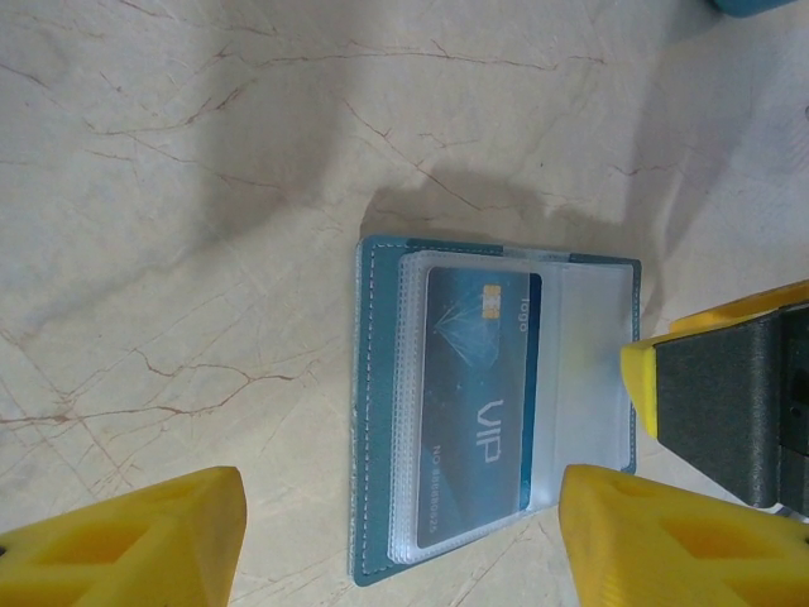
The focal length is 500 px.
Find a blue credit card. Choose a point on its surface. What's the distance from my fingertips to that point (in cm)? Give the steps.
Where the fingertips would meet: at (401, 493), depth ≈ 9.3 cm
Blue credit card: at (482, 331), depth ≈ 16.3 cm
Forward = object depth - fingertip depth = 16.3 - 9.3 = 7.0 cm
Right of the fingertips ≈ 2.7 cm
Down from the fingertips ≈ -2.6 cm
Straight-line distance = √(forward² + right² + down²) = √(7.0² + 2.7² + (-2.6)²) = 7.9 cm
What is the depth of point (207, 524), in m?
0.077
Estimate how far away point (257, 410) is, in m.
0.128
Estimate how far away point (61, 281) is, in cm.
10.1
